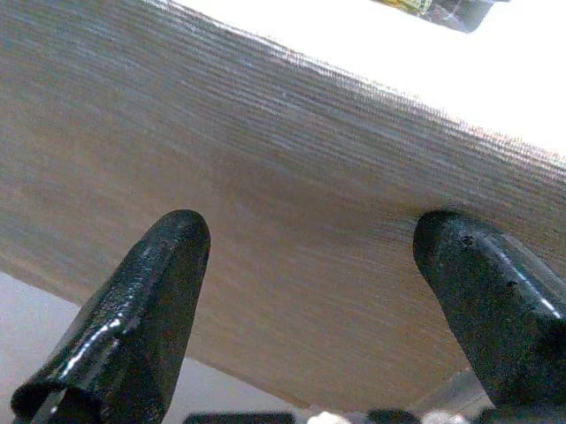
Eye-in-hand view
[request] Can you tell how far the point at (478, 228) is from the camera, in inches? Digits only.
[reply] 3.1
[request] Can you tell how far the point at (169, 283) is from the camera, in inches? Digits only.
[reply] 2.7
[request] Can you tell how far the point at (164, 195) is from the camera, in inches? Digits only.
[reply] 5.0
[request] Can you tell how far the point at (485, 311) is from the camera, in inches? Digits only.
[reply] 2.9
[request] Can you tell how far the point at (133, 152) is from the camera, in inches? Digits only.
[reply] 4.7
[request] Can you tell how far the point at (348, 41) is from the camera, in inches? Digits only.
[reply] 3.5
